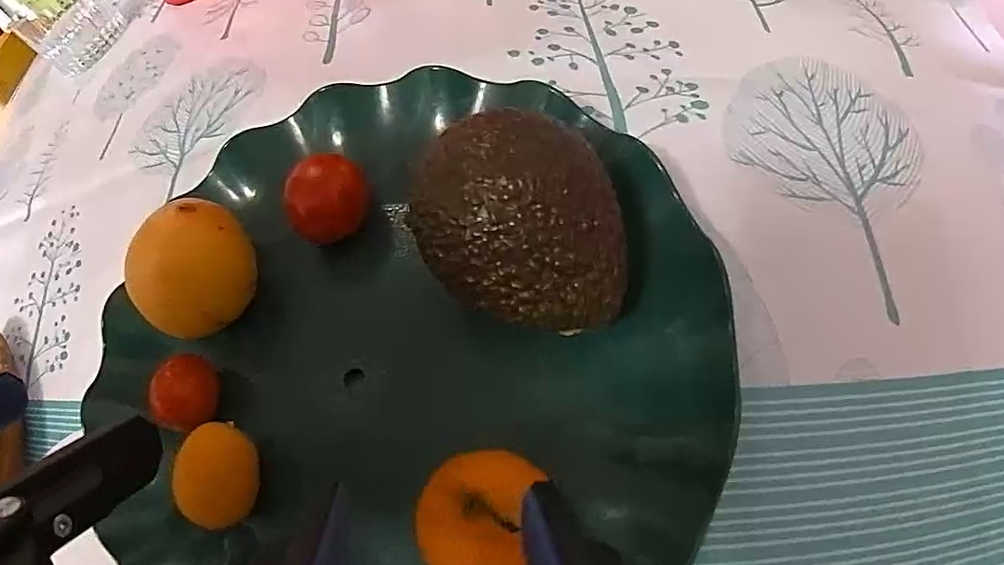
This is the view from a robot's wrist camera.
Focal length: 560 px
1. Which one is more in the foreground, the yellow fruit @ x=191, y=272 or the orange @ x=469, y=507?
the orange
2. Please work out how wide the avocado is. Use inches.
2.4 inches
3. the depth at the avocado in inches?
5.6 inches
4. What is the distance between the yellow fruit @ x=191, y=272 and the cherry tomato @ x=328, y=193, measured point to point in inches?
2.3 inches
